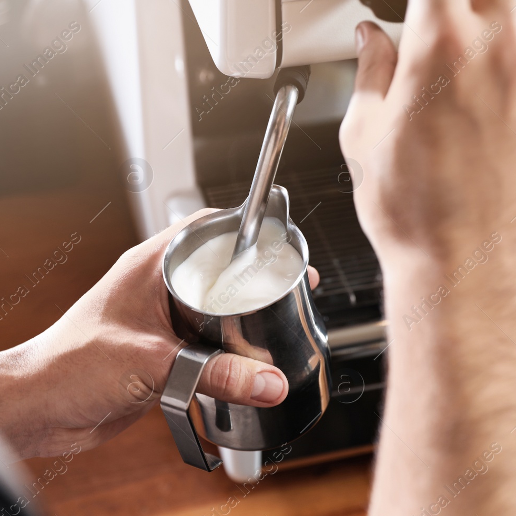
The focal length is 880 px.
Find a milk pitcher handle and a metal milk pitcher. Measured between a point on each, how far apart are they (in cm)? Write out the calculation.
Milk pitcher handle: at (182, 403), depth ≈ 39.9 cm
Metal milk pitcher: at (248, 339), depth ≈ 40.6 cm
Offset across the image ≈ 4.2 cm
Depth offset = 40.6 - 39.9 = 0.7 cm
Straight-line distance = √(offset across the image² + depth offset²) = √(4.2² + 0.7²) = 4.3 cm
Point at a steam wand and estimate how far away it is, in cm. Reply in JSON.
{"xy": [272, 153], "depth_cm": 41.9}
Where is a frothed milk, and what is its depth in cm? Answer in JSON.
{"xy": [239, 273], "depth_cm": 42.7}
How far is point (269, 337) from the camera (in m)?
0.409
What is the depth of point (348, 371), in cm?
51.5
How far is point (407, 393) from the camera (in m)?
0.453
